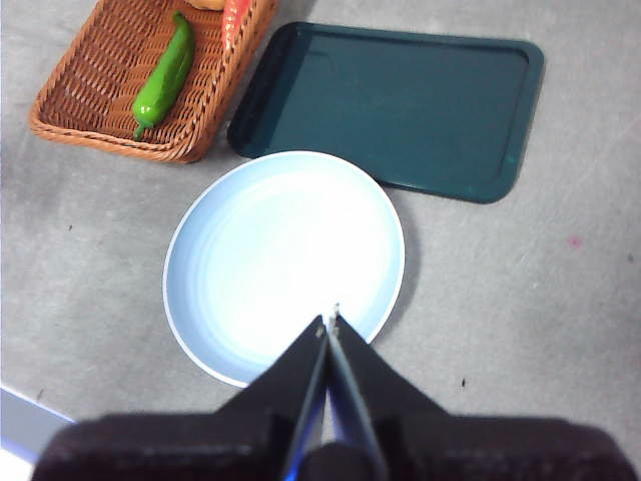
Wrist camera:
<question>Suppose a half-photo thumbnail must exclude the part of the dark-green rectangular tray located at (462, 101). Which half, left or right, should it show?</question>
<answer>left</answer>
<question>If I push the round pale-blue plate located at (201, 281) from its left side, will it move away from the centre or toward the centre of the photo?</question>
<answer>toward the centre</answer>
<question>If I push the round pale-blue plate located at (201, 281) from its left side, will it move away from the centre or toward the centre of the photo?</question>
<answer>toward the centre</answer>
